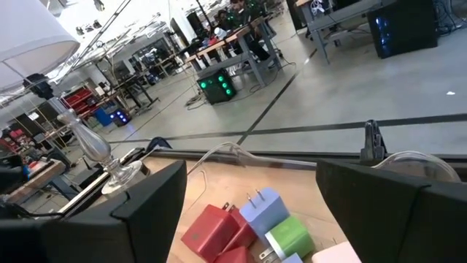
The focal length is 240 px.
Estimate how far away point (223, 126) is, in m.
2.99
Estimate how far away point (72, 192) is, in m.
2.20
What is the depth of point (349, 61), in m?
2.67
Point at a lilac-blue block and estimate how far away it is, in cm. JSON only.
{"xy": [260, 208], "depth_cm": 25.9}
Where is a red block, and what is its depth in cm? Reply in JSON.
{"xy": [215, 230], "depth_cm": 27.0}
